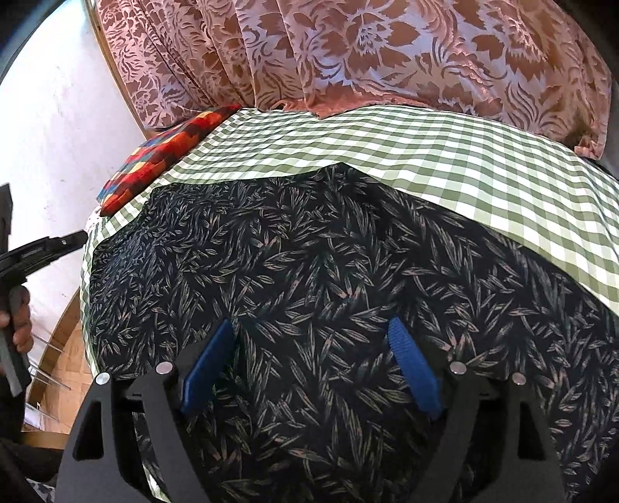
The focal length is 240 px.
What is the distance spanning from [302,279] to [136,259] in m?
0.167

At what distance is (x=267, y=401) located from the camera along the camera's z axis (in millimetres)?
93

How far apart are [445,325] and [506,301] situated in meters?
0.036

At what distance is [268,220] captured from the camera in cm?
17.4

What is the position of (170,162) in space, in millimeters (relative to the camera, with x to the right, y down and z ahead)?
(-318, -222, 446)

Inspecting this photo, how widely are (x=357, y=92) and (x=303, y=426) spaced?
0.480 metres

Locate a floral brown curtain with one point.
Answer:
[387,50]

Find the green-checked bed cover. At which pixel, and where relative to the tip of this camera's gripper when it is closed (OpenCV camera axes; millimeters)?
(483, 174), offset (159, -115, 35)

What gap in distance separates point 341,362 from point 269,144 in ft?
1.083

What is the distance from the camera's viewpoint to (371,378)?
0.091 m

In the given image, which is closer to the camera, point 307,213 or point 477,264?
point 477,264

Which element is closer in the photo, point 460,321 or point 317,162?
point 460,321

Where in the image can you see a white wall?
(58, 115)

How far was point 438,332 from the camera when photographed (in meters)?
0.093

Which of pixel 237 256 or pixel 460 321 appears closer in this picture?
pixel 460 321

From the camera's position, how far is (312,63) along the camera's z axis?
11.71 inches

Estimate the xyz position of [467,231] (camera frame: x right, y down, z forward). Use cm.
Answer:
(8.6, -1.5, 10.8)

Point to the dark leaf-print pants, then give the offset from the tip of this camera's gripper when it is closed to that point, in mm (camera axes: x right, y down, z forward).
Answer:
[329,271], offset (11, -30, 7)

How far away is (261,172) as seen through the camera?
26.0 cm

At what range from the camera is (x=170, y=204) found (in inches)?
9.43

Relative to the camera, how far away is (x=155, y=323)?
128mm
